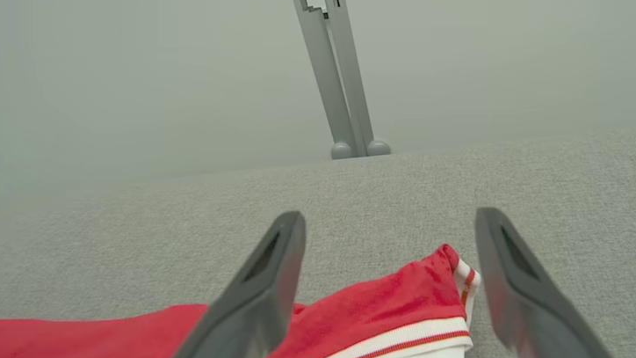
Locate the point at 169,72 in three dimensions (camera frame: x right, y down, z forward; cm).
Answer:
(-25.1, -18.2, 78.8)

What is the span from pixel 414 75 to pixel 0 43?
2.411ft

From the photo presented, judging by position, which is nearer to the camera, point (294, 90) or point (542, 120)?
point (542, 120)

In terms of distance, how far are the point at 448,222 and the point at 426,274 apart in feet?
0.309

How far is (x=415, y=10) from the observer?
0.620m

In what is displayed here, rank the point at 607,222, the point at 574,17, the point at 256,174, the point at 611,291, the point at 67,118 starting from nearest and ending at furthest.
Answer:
the point at 611,291 < the point at 607,222 < the point at 256,174 < the point at 574,17 < the point at 67,118

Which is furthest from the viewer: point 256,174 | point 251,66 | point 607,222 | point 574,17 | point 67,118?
point 67,118

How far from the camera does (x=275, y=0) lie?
2.217ft

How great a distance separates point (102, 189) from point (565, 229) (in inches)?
20.36

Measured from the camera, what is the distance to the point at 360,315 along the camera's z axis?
0.786 ft

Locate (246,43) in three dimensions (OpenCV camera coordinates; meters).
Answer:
(-0.112, -0.218, 0.726)

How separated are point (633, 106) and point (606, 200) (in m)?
0.426

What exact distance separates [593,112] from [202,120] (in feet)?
2.181

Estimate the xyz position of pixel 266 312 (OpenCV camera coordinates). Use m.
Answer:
(-0.009, 0.026, 0.084)

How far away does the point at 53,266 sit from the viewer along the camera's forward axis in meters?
0.420

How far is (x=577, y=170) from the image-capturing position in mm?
339

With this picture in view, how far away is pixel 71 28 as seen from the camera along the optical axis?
0.787 metres

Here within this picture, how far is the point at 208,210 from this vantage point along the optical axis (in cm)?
43.2

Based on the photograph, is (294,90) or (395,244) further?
(294,90)

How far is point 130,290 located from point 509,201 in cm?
30.3

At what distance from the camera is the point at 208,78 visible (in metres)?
0.777

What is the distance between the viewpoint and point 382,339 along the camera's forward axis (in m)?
0.225

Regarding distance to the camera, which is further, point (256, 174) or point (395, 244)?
point (256, 174)
